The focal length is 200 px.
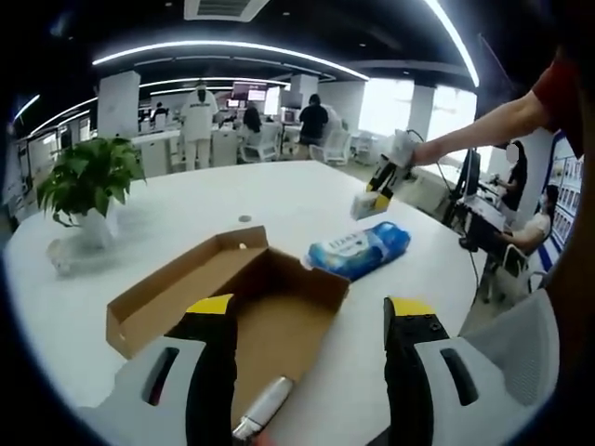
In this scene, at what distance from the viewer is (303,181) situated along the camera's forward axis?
90.8 centimetres

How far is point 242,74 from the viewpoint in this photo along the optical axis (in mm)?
5031

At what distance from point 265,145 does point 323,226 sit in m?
2.630

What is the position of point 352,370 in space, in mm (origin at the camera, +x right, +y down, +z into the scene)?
(72, 237, 225)

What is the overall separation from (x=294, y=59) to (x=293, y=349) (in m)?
5.985

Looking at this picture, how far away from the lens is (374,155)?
4.502 meters

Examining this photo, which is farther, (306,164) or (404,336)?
(306,164)

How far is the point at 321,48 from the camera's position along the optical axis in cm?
355.2

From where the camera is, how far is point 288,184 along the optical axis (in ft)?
2.810

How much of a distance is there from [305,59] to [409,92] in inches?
116.84

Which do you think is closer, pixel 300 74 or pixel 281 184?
pixel 281 184

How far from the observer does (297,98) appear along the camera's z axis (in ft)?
11.601

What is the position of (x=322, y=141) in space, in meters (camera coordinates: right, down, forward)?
(0.268, -1.206, 3.090)

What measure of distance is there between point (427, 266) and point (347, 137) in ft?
10.964

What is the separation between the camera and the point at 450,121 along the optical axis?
3435 millimetres

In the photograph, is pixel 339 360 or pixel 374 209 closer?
pixel 339 360

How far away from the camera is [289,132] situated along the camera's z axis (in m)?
3.720
